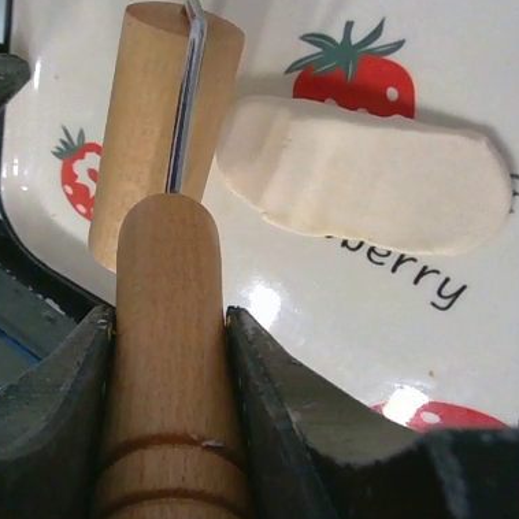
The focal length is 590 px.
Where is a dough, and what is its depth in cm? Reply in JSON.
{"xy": [395, 184], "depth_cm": 22.5}
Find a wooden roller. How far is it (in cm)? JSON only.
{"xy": [152, 40], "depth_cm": 18.2}
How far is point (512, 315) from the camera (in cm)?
23.0
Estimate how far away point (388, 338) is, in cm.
26.3
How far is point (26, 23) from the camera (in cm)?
27.7
